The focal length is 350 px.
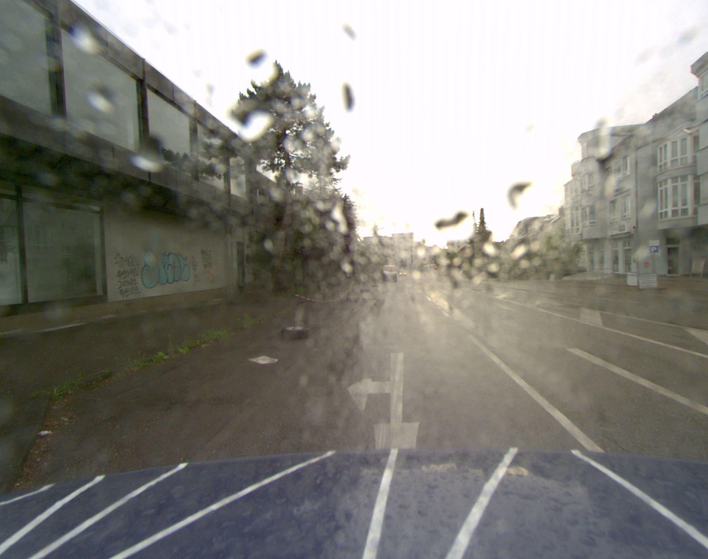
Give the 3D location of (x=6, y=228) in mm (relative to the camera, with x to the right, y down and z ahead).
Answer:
(-7376, -1103, 8571)

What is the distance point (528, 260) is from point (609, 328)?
41.4 meters

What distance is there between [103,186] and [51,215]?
10.5ft

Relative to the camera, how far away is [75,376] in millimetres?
5905

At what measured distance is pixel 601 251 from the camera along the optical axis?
28.3 m

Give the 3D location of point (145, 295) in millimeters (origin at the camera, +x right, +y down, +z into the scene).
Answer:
(-6698, 507, 12493)

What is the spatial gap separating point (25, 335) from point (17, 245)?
2.00 metres

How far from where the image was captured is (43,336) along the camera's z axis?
888 centimetres

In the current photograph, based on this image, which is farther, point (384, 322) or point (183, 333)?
point (384, 322)

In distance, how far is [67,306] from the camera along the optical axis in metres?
9.75

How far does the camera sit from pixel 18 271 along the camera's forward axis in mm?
8631

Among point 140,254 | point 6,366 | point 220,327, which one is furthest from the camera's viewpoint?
point 140,254

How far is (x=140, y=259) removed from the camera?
40.4 ft

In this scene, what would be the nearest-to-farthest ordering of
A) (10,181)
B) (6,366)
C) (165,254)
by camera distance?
1. (6,366)
2. (10,181)
3. (165,254)

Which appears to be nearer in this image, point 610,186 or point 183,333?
point 183,333

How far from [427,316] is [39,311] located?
10091 millimetres

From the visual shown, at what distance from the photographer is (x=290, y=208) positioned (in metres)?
20.2

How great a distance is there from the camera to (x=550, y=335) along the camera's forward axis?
7.67 meters

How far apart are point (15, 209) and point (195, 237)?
6829 millimetres

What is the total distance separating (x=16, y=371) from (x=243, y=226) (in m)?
12.2

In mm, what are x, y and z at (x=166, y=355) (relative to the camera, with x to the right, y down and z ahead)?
(-3257, 1341, 6773)

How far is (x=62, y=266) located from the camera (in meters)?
11.6

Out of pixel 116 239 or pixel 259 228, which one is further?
pixel 259 228
